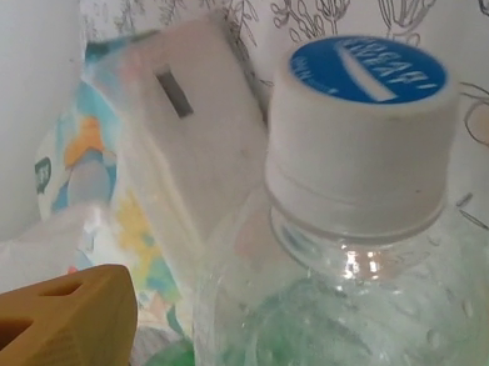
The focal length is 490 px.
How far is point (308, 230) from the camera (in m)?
0.090
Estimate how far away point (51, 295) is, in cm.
7.8
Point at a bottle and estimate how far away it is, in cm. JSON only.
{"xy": [344, 299], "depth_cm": 9.6}
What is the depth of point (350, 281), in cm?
9.5
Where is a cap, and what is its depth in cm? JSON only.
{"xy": [364, 105], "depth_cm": 7.7}
